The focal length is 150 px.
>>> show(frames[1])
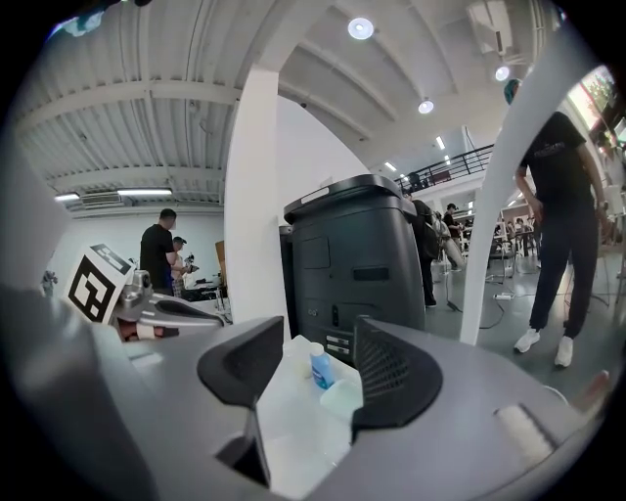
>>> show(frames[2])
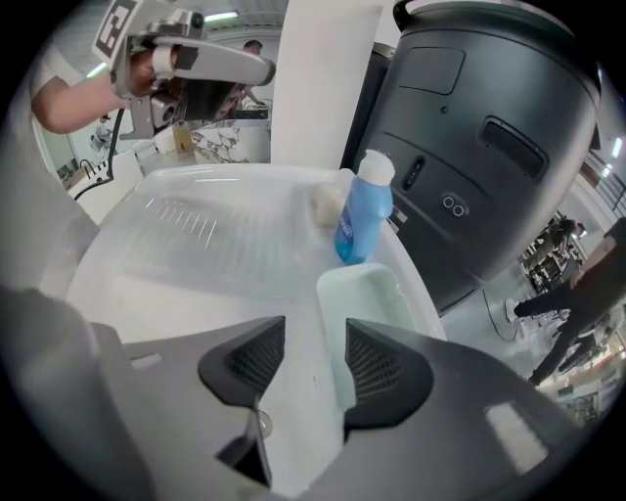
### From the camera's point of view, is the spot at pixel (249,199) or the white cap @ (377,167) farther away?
The spot at pixel (249,199), by depth.

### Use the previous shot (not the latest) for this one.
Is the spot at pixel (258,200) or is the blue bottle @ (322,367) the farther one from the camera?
The spot at pixel (258,200), by depth.

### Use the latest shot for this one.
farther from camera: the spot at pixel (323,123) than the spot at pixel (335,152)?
No

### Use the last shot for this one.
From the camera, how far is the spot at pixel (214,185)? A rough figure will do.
Depth: 24 centimetres.

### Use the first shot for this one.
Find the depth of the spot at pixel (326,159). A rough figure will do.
Close to 223 centimetres.

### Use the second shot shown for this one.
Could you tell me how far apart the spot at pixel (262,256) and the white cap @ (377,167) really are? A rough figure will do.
18 centimetres

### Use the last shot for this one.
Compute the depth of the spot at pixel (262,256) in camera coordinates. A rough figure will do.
Estimated at 20 centimetres.

